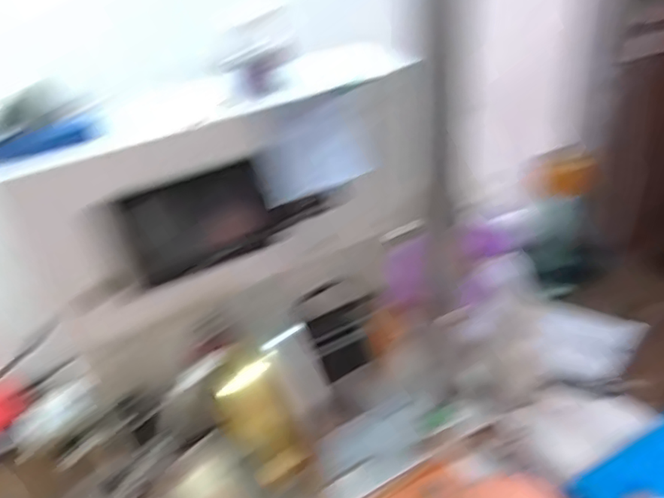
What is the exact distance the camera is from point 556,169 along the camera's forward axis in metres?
0.72

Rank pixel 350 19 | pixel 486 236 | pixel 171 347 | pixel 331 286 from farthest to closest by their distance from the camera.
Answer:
1. pixel 486 236
2. pixel 350 19
3. pixel 331 286
4. pixel 171 347

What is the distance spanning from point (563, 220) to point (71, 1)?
0.66m

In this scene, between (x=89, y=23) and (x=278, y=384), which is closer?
(x=278, y=384)

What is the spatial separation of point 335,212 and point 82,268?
0.22 meters

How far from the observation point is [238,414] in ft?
1.41

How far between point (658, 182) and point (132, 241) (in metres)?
1.35

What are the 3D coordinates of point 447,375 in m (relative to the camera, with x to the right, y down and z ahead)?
(0.127, 0.141, 0.640)

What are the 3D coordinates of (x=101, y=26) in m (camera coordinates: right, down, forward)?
(-0.268, -0.252, 0.747)

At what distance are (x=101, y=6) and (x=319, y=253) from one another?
0.41 m

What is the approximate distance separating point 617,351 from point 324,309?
354 millimetres

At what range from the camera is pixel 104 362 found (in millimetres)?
514

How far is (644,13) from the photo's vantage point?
1.15 metres

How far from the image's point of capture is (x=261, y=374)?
433 millimetres

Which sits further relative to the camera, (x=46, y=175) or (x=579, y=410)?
(x=579, y=410)

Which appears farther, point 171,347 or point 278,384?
point 171,347

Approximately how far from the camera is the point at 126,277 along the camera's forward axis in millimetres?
469

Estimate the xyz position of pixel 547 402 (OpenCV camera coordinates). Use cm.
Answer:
(23.6, 17.1, 62.9)

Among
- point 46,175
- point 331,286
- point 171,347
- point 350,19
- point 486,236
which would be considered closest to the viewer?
point 46,175

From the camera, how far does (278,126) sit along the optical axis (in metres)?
0.48

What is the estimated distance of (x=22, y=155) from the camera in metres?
0.42

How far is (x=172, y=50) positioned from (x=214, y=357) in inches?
16.86

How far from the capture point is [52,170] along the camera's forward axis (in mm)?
423
